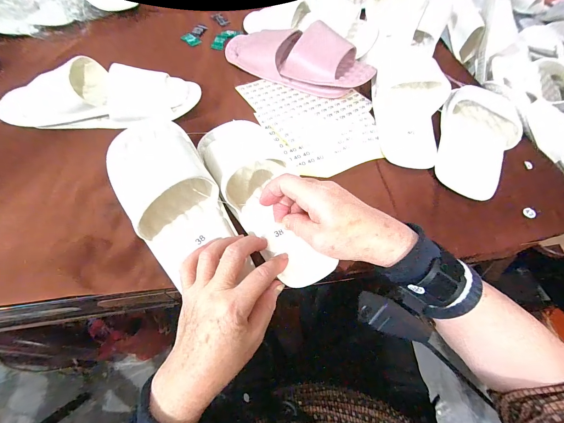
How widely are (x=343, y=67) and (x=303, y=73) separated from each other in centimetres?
7.5

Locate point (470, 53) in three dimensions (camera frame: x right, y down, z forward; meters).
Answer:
(0.429, -0.359, 0.596)

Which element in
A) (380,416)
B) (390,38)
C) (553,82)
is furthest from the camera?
(553,82)

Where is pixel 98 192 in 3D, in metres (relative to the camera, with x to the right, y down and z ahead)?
(-0.227, -0.023, 0.323)

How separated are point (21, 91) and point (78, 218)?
18.3cm

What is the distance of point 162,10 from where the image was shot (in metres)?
0.554

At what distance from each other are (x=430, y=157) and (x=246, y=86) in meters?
0.307

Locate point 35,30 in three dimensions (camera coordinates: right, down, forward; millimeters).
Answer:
(-445, -327, 473)

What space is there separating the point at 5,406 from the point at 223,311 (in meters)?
1.188

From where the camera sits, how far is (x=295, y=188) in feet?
0.781

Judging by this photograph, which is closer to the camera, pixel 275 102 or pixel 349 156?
pixel 349 156

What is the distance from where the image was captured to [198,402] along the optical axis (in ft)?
0.680

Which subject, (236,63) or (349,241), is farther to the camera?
(236,63)

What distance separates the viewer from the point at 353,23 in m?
0.469

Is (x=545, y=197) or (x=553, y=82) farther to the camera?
(x=553, y=82)

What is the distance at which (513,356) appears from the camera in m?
0.225

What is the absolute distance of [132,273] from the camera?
0.270m

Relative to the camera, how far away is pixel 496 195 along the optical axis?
0.337 m

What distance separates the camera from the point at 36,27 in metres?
0.474

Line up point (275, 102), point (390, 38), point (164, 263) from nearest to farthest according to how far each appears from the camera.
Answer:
point (164, 263)
point (275, 102)
point (390, 38)

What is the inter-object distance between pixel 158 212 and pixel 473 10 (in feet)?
2.217

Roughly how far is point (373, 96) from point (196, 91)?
10.94 inches

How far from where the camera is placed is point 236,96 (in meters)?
0.424
